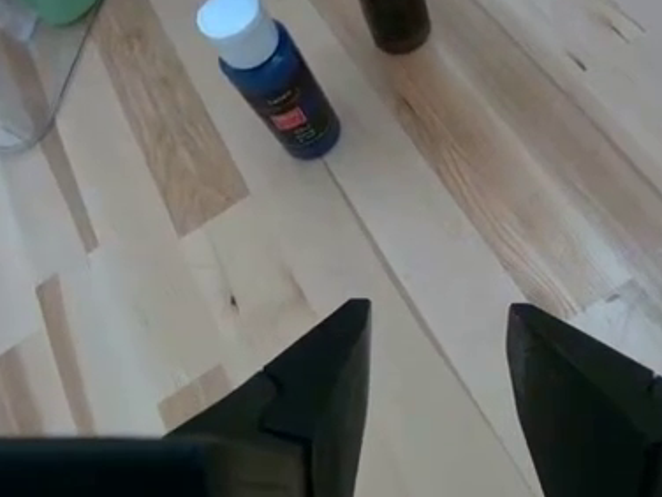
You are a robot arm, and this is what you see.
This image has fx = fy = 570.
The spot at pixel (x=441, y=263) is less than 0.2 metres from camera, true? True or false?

False

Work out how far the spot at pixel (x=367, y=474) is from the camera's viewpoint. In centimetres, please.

Around 25.0 centimetres.

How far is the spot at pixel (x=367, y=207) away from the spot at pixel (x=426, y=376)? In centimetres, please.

8.9 centimetres

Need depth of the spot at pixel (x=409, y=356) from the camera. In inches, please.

Somewhere near 10.2 inches.

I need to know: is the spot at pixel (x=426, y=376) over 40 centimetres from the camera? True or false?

False

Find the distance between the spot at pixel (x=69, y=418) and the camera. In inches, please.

The camera is 12.1 inches from the spot at pixel (x=69, y=418).

